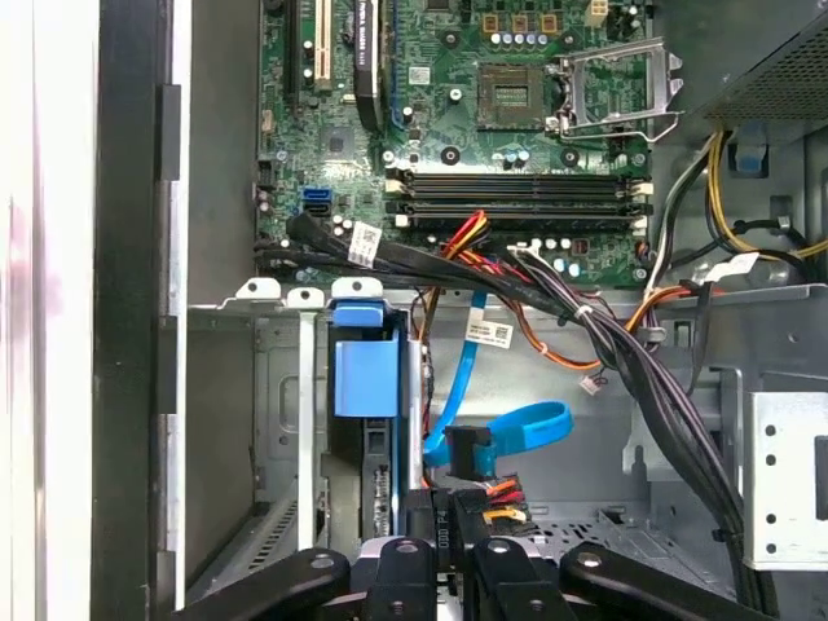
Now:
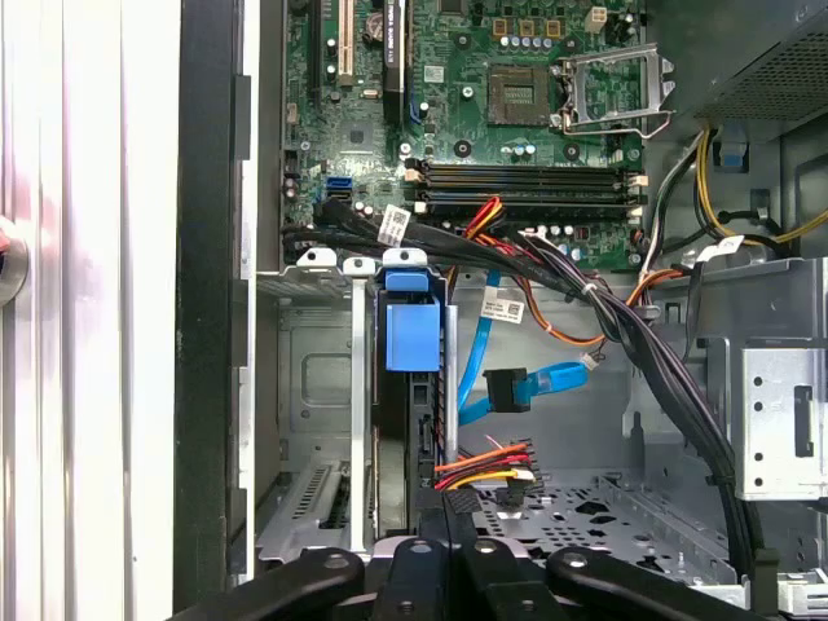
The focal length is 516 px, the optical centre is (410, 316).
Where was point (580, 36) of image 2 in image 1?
[579, 31]
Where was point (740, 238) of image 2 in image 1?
[754, 256]
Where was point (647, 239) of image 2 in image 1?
[653, 253]
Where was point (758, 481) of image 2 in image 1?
[771, 548]
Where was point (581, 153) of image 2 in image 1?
[580, 158]
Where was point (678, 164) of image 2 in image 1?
[688, 170]
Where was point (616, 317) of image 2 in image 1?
[613, 344]
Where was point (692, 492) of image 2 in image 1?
[702, 535]
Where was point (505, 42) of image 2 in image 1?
[496, 39]
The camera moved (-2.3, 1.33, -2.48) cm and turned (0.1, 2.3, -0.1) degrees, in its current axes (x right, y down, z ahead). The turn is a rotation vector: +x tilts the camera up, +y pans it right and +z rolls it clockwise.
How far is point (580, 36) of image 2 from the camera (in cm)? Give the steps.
In image 1: (579, 31)
Lens distortion: small
With the camera's turn undone = (579, 31) rotated by (-0.1, -2.3, 0.1) degrees = (557, 36)
Shift in x = 557 - 580 = -23 px
Pixels from centre = 557 - 410 = 147 px
Depth = (focal length · move right - pixels from centre · move ahead) / shift = (516 · (-2.3) - 147 · (-2.48)) / (-23) = (-1186.8 - (-364.56)) / (-23) = -822.24 / (-23) = 35.7 cm
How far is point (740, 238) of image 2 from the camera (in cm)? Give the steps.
In image 1: (754, 256)
Lens distortion: small
With the camera's turn undone = (754, 256) rotated by (-0.1, -2.3, 0.1) degrees = (725, 259)
Shift in y = 259 - 238 = 21 px
Pixels from centre = 259 - 316 = -57 px
Depth = (focal length · move down - pixels from centre · move ahead) / shift = (516 · 1.33 - (-57) · (-2.48)) / 21 = (686.28 - 141.36) / 21 = 544.92 / 21 = 25.9 cm
